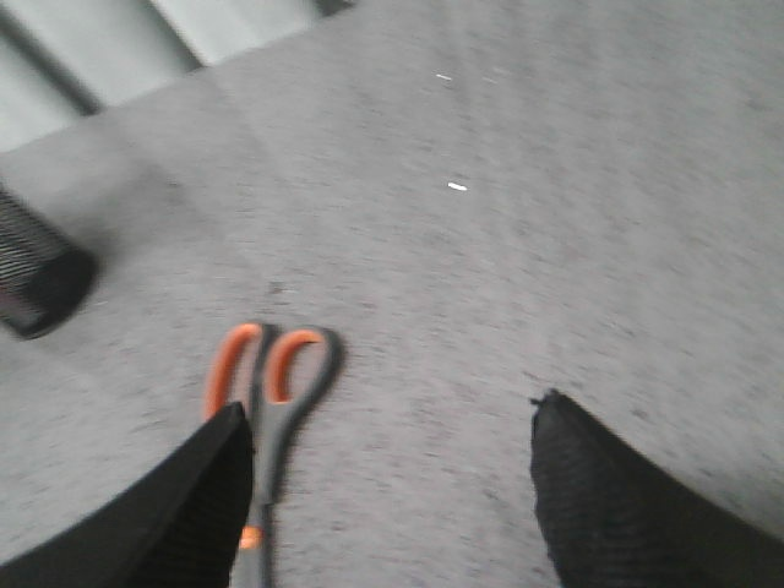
tool tip to the scissors located at <251, 364> along axis (centimetres) ... 19.7
lateral correction for the scissors located at <251, 364> (centimetres) ... 7.8 to the left
